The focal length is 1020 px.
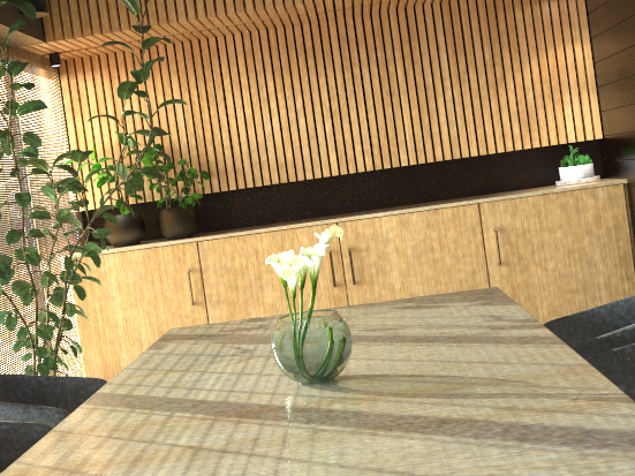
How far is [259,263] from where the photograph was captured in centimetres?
891

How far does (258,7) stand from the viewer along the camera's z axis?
824cm

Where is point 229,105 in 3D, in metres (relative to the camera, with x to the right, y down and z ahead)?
(-0.81, -1.23, 9.43)

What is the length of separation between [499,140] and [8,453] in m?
6.30

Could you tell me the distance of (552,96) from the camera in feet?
30.7

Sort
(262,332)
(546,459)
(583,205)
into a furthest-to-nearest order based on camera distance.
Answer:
1. (583,205)
2. (262,332)
3. (546,459)

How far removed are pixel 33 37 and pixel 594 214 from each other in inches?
192

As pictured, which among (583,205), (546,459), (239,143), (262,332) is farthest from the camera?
(239,143)

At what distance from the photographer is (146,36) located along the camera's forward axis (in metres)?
8.75

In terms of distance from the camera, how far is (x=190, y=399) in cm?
368

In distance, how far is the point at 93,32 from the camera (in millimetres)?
8304

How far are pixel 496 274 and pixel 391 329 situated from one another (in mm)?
4351

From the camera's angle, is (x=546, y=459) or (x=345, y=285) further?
(x=345, y=285)

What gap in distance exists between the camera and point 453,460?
2.52 m

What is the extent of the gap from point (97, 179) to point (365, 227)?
262cm

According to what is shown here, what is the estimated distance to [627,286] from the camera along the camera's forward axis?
880 cm

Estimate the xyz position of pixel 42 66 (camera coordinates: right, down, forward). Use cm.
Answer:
(-246, -153, 898)

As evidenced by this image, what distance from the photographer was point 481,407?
301 centimetres

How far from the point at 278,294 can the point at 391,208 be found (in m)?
1.40

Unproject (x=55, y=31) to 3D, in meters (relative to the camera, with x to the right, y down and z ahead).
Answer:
(-2.16, -1.70, 8.31)

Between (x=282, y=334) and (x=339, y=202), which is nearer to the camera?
(x=282, y=334)

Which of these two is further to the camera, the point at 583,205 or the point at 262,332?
the point at 583,205

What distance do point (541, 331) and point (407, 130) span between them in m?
5.46
